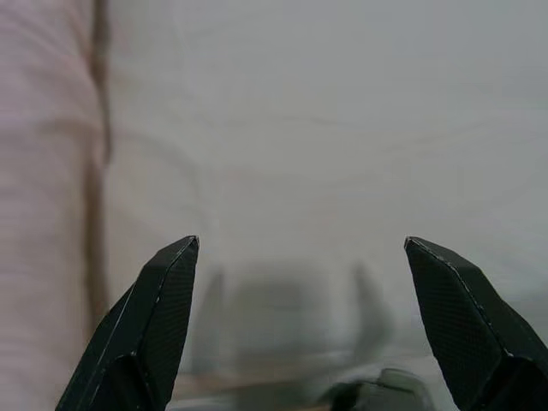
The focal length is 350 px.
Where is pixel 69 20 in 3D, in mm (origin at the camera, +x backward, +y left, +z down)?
(-302, 178, -158)

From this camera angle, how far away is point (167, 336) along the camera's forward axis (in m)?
0.082

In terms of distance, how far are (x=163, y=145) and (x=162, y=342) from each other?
182 mm

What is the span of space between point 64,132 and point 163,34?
0.118m

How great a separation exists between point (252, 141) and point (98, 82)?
16.6 centimetres

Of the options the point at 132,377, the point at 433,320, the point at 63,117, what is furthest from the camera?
the point at 63,117

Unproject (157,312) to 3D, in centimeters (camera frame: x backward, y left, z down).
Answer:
(-7.8, 2.6, 2.5)

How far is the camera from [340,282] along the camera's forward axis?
191 mm

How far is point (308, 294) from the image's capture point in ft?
0.628

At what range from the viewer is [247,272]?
199mm

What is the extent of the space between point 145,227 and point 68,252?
0.049 metres

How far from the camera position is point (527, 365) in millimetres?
65

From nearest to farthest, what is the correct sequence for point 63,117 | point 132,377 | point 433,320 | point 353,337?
1. point 132,377
2. point 433,320
3. point 353,337
4. point 63,117

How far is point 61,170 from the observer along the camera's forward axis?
0.789 ft

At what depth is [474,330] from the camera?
0.248ft

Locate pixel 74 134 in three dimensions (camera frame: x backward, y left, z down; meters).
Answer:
(-0.263, 0.152, -0.051)

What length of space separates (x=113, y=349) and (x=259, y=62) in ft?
0.722

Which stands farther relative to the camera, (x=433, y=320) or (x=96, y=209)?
(x=96, y=209)

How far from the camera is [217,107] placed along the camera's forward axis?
0.239 metres

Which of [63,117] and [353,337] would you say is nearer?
[353,337]

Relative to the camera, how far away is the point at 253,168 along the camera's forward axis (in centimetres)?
22.0

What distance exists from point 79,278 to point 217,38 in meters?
0.199

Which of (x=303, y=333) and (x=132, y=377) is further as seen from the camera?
(x=303, y=333)
